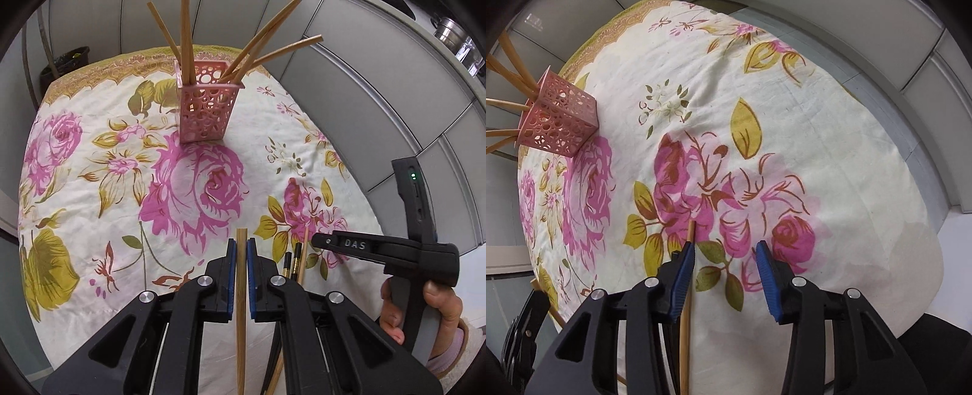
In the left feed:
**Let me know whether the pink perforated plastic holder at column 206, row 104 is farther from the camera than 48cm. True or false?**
False

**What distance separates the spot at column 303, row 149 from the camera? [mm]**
315mm

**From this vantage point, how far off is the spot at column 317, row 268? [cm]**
22.4cm

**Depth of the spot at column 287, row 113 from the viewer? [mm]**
361mm

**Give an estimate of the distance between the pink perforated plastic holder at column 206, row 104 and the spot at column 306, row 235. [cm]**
21.1cm

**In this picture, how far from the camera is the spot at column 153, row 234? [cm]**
18.9cm

